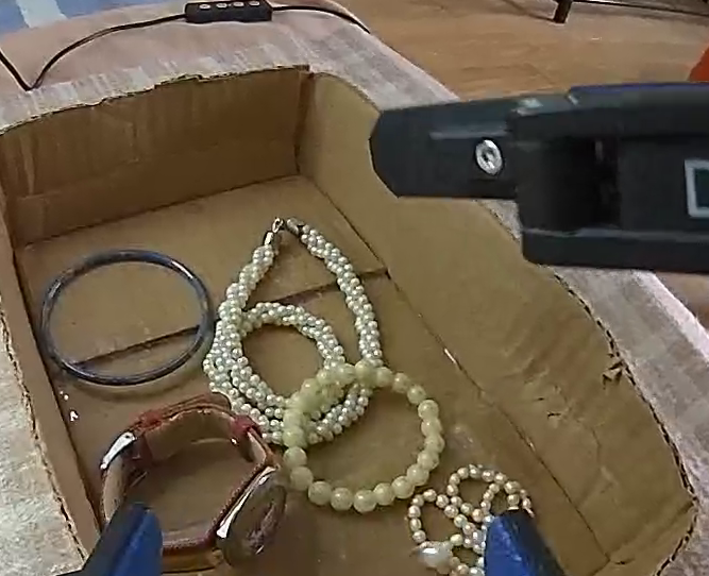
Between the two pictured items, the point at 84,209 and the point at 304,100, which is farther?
the point at 304,100

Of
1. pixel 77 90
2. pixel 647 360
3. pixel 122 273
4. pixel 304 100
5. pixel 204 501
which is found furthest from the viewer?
pixel 77 90

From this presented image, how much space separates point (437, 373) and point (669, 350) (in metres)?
0.13

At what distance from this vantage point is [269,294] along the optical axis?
27.2 cm

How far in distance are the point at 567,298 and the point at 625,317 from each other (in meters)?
0.10

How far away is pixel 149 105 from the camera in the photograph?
273mm

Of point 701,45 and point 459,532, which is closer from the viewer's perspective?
point 459,532

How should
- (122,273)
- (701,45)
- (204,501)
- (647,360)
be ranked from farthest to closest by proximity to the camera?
(701,45) → (647,360) → (122,273) → (204,501)

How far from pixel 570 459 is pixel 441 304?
8.5cm

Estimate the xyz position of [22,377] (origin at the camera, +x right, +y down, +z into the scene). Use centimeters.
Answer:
(-9.2, 2.4, 16.4)

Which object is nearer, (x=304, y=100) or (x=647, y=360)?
(x=647, y=360)

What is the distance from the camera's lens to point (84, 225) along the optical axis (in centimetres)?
28.5

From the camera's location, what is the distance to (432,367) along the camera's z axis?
0.872ft

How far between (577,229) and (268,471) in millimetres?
140

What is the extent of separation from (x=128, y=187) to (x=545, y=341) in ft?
0.64

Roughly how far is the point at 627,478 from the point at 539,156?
0.551ft

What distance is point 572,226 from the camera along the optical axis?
76 millimetres

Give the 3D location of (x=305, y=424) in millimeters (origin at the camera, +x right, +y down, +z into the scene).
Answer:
(-17, 48, 225)

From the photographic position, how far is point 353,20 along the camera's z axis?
1.771ft

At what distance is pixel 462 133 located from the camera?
11.1 cm

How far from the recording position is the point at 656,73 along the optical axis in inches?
59.52

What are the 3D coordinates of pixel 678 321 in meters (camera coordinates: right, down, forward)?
(0.168, 0.014, 0.309)

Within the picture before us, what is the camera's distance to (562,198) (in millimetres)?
76
